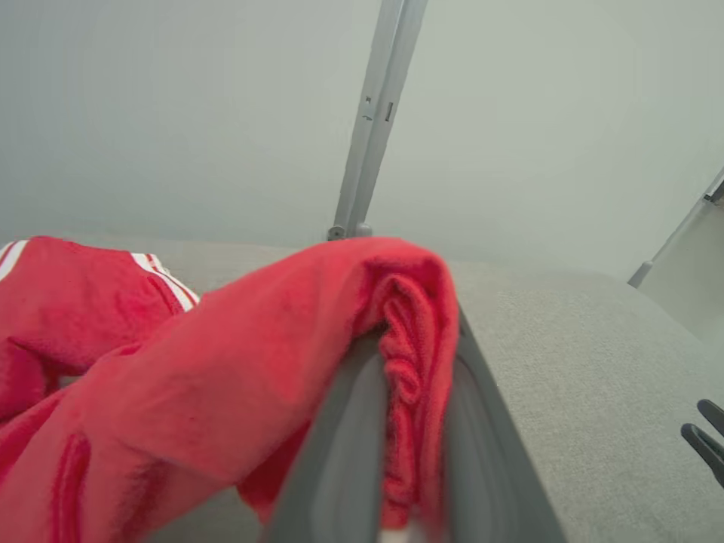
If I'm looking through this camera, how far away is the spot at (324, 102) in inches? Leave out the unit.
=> 21.0
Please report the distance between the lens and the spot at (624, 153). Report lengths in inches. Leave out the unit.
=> 25.1
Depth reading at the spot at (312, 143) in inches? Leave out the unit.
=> 22.3
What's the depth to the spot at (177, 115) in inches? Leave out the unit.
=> 20.5
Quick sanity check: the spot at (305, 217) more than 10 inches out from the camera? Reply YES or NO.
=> YES
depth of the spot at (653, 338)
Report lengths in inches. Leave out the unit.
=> 18.9
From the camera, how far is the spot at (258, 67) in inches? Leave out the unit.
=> 19.6
